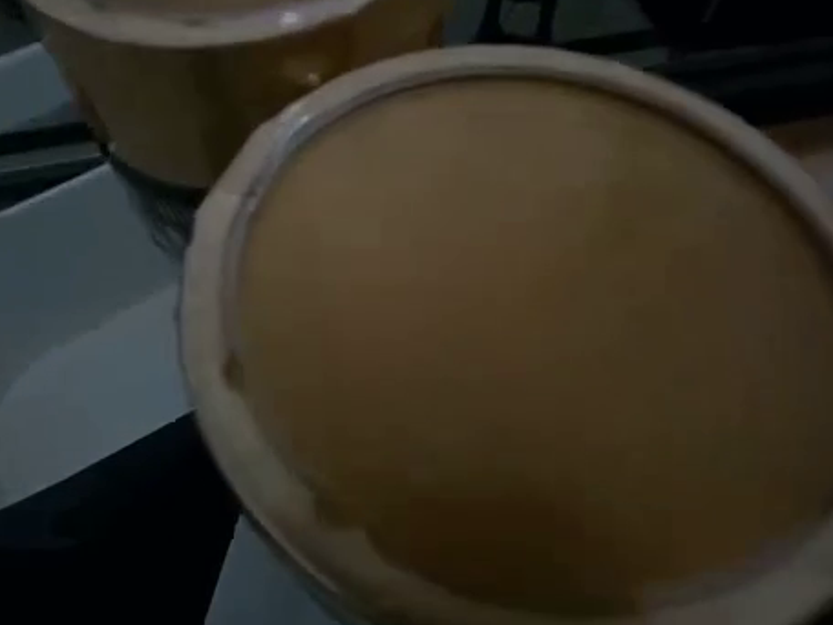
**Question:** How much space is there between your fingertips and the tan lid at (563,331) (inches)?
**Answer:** Close to 1.8 in.

